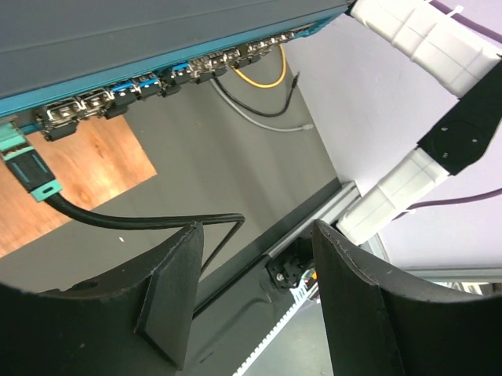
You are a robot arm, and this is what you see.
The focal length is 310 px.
Question: how far till the fingertips are even with the wooden board at pixel (86, 172)
Answer: 0.192 m

Question: Sideways adjustment for the wooden board at pixel (86, 172)?
Answer: 0.226 m to the left

